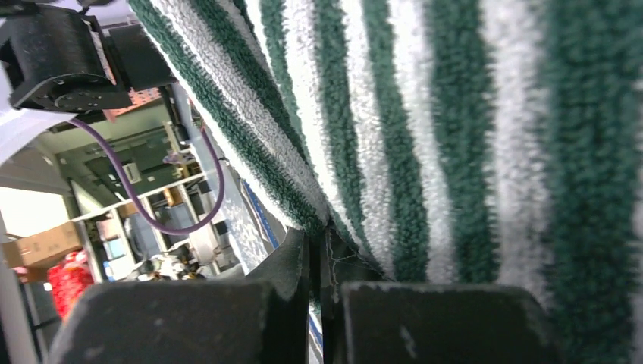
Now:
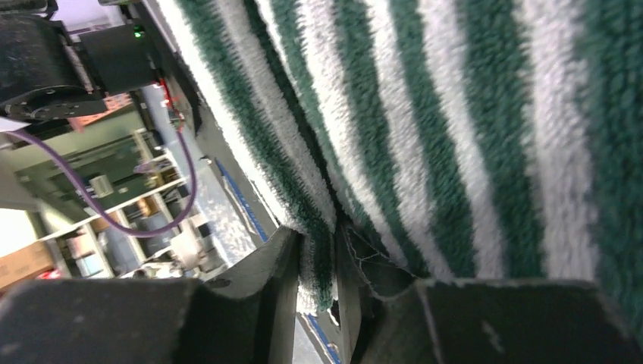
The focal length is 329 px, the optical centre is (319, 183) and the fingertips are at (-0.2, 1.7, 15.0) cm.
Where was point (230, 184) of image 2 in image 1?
[246, 188]
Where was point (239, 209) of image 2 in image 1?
[254, 214]
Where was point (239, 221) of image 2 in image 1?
[253, 226]
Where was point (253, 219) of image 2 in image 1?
[266, 226]
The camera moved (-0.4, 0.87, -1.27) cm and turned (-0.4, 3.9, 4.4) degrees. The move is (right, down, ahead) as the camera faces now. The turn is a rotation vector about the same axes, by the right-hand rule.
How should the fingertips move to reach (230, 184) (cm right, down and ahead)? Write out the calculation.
In image 1: (246, 188)
Lens distortion: small
Corrected for the turn = (246, 188) rotated by (0.4, -3.9, -4.4) degrees = (223, 192)
Parallax in y = 192 - 184 = 8 px, too small to triangulate
Estimated depth ≈ 34.2 cm
Right of the camera = (x - centre x) * depth / focal length = (230 - 319) * 34.2 / 329 = -9.3 cm
Down from the camera = (y - centre y) * depth / focal length = (184 - 183) * 34.2 / 329 = 0.1 cm
Offset = (right, down, depth) - fingertips = (-9.3, 0.1, 34.2) - (-0.2, 1.7, 15.0) = (-9.1, -1.6, 19.2) cm
Between the fingers? no
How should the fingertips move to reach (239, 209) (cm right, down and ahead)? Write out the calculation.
In image 1: (254, 214)
Lens distortion: small
Corrected for the turn = (254, 214) rotated by (0.4, -3.9, -4.4) degrees = (233, 218)
Parallax in y = 218 - 209 = 9 px, too small to triangulate
Estimated depth ≈ 34.9 cm
Right of the camera = (x - centre x) * depth / focal length = (239 - 319) * 34.9 / 329 = -8.5 cm
Down from the camera = (y - centre y) * depth / focal length = (209 - 183) * 34.9 / 329 = 2.8 cm
Offset = (right, down, depth) - fingertips = (-8.5, 2.8, 34.9) - (-0.2, 1.7, 15.0) = (-8.3, 1.1, 19.9) cm
Between the fingers? no
